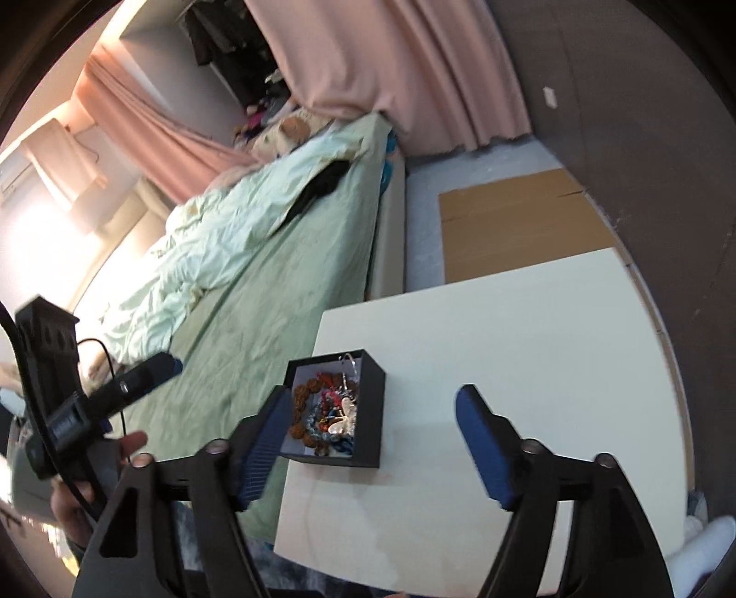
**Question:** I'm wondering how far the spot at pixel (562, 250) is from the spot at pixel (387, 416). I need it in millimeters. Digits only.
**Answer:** 870

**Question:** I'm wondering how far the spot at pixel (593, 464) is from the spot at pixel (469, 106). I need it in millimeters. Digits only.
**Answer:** 1638

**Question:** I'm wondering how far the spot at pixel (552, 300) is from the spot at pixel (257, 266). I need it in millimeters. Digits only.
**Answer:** 651

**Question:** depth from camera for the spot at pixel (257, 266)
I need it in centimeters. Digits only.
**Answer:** 67.9

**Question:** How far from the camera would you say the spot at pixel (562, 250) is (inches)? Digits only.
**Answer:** 31.3

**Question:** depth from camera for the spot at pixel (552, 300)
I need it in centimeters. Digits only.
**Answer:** 27.9

